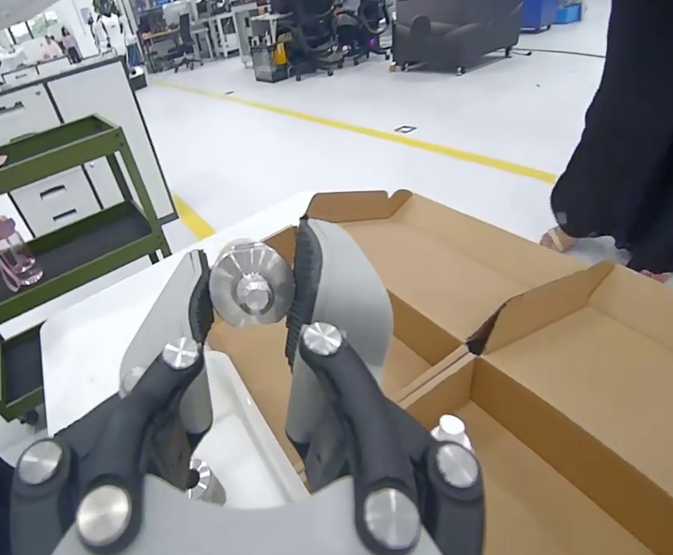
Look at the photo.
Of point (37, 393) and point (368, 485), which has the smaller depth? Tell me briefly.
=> Point (368, 485) is in front.
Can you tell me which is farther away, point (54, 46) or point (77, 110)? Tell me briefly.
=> Point (54, 46) is further away.
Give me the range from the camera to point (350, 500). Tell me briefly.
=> Roughly 0.06 m.
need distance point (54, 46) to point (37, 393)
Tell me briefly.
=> About 5.46 m, straight-line.
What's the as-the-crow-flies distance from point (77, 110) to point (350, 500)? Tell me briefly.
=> I'd say 2.01 m.
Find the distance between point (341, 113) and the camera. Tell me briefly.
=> It's about 2.93 m away.
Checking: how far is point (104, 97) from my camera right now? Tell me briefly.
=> That's 1.55 m.
